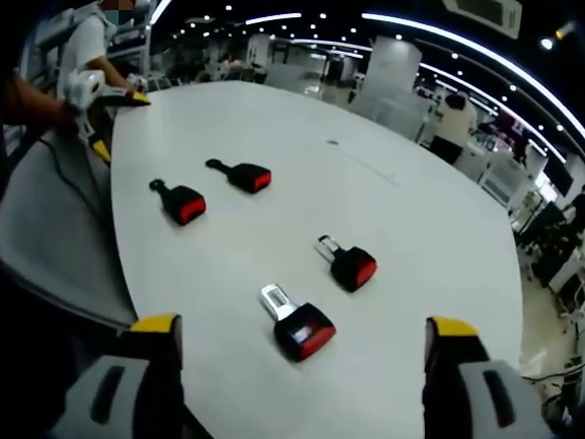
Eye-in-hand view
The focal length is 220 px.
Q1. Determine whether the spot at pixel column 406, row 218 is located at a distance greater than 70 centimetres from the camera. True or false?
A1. False.

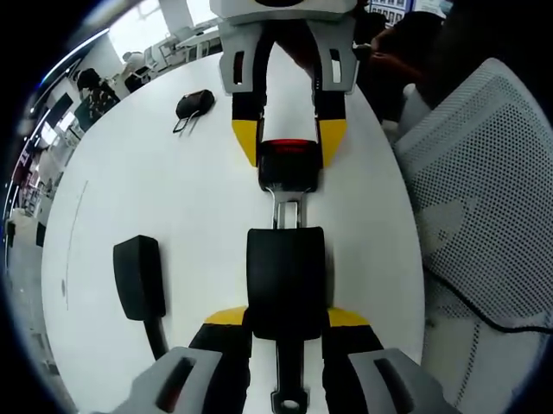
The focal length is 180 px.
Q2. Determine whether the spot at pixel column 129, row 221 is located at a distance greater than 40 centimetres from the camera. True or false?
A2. False.

